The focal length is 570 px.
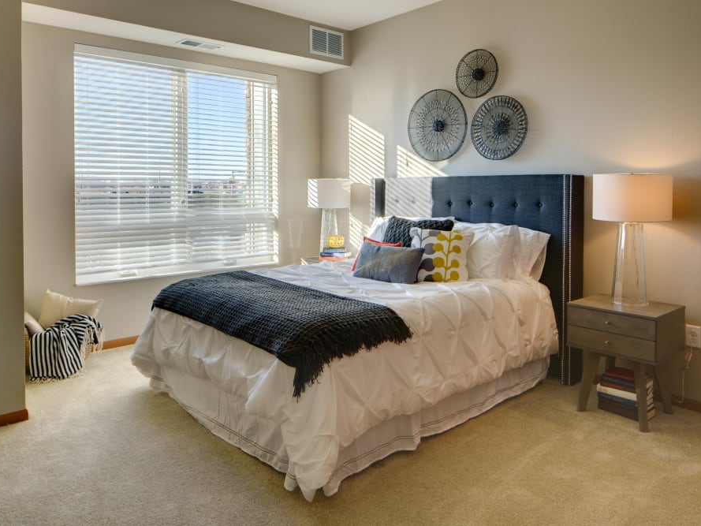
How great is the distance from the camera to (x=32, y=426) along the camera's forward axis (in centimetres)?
293

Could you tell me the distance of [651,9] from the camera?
10.6ft

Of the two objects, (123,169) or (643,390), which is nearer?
(643,390)

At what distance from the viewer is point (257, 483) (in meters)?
2.39

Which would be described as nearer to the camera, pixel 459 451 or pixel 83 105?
pixel 459 451

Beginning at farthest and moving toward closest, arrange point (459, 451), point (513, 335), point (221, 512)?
point (513, 335) → point (459, 451) → point (221, 512)

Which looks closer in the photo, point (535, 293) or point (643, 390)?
point (643, 390)

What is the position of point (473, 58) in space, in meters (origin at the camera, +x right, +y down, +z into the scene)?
(0.88, -1.46, 4.10)

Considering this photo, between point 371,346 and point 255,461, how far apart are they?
2.49 feet

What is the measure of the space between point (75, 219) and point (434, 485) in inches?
124

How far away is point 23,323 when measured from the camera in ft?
9.77

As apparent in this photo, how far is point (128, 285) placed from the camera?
4.40 meters

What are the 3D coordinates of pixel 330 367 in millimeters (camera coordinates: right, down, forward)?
(-79, 417, 2291)

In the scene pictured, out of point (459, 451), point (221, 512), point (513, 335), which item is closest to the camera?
point (221, 512)

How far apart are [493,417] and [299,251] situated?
9.54 ft

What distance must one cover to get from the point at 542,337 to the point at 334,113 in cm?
297

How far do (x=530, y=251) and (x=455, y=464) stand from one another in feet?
5.13

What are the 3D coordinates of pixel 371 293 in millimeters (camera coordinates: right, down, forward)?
(113, 164, 3044)

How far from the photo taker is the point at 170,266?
15.3 feet

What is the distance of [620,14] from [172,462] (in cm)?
343

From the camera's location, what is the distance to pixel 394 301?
2826 millimetres

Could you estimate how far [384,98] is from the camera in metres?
4.85

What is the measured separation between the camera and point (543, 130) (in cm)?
377
